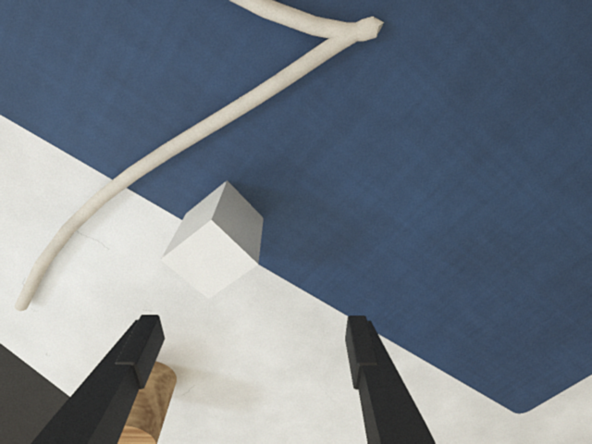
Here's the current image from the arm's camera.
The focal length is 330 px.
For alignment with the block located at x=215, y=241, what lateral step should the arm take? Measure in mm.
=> left by 21 mm
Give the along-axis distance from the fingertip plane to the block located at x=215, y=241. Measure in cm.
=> 4.9 cm
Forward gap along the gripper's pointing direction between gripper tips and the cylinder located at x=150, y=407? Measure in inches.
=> 2.3 in
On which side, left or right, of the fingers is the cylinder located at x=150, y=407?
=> left
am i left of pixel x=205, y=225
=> nope
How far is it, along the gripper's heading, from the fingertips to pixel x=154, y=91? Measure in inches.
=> 3.6 in
